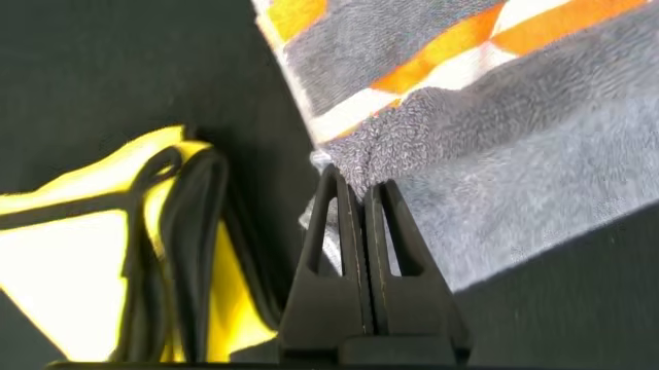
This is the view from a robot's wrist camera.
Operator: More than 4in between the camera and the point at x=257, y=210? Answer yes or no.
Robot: yes
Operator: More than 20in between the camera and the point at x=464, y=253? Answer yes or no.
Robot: no
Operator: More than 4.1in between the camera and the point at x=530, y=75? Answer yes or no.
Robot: yes
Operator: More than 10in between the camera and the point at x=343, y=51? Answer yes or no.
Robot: no
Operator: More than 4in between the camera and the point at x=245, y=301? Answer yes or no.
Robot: yes
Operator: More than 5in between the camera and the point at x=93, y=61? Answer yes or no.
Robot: yes
